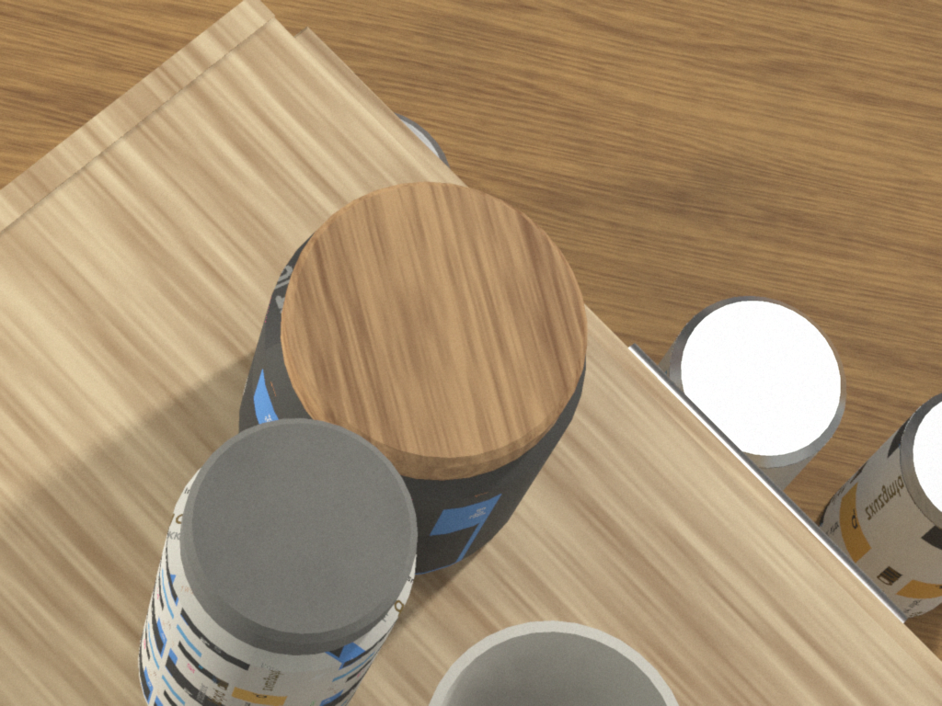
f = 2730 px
1. Could you check if the jar near (280, 572) is closer to the camera than 120 centimetres? True or false?
True
2. The spot at (869, 525) closer than 50 centimetres to the lens? True or false?
False
3. Assess if the spot at (249, 59) is at a larger distance from the camera than the spot at (753, 386). True or false?
False
